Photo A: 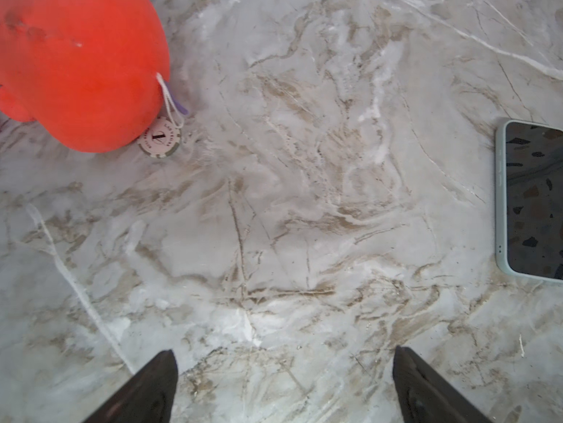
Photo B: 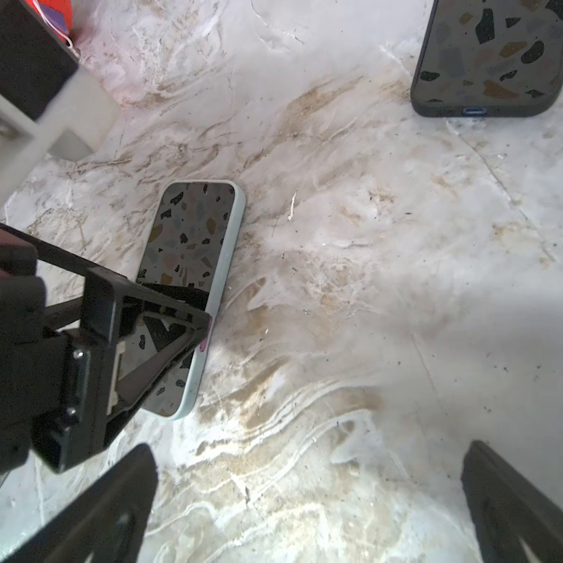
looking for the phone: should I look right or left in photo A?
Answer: Right
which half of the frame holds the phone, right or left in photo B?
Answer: Right
